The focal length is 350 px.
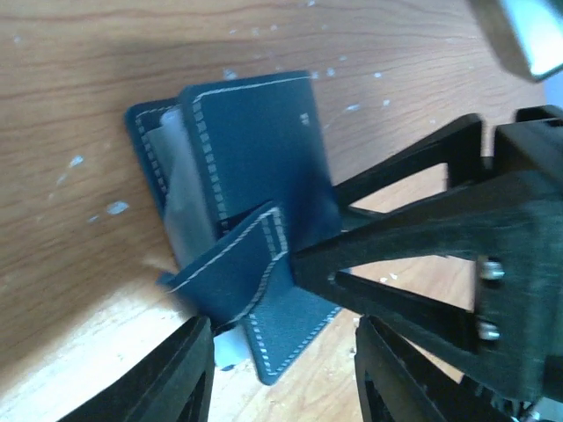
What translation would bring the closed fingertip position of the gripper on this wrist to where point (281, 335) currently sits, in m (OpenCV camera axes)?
(0.000, 0.010, 0.029)

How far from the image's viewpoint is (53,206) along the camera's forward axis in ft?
0.325

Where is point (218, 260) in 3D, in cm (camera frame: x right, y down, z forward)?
(-1.8, 1.4, 10.2)

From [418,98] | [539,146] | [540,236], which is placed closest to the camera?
[540,236]

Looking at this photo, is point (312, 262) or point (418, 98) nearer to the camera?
point (312, 262)

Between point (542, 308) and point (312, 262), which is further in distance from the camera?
point (312, 262)

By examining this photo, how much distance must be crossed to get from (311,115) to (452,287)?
0.743 ft

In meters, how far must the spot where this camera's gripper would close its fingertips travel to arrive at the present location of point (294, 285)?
0.036

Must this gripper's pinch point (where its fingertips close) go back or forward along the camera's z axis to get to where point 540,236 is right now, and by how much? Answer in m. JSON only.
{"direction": "back", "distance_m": 0.017}

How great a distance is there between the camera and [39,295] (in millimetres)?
97

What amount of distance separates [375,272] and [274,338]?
0.108 metres

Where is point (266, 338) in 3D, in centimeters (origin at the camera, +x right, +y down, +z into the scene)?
(-0.4, 4.3, 11.8)

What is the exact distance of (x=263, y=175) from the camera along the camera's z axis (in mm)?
115

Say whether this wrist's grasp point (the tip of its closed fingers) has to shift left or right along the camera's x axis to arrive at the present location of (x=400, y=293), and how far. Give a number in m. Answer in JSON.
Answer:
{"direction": "right", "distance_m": 0.041}

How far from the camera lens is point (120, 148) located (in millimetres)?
111

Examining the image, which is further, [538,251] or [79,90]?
[79,90]

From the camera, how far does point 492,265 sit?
3.52 inches

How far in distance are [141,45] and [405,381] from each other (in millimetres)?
123

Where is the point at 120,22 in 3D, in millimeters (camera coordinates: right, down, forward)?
(-51, -61, 110)

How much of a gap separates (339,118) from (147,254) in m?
0.122

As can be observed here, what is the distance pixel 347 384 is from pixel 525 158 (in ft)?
0.499

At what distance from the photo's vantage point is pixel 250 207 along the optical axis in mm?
110

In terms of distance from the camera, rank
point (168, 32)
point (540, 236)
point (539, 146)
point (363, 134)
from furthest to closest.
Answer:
1. point (363, 134)
2. point (168, 32)
3. point (539, 146)
4. point (540, 236)

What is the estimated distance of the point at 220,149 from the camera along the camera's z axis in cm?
10.0

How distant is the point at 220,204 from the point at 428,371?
0.067 m

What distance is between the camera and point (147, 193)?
11.7 centimetres

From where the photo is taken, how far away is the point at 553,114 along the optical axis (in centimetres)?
12.8
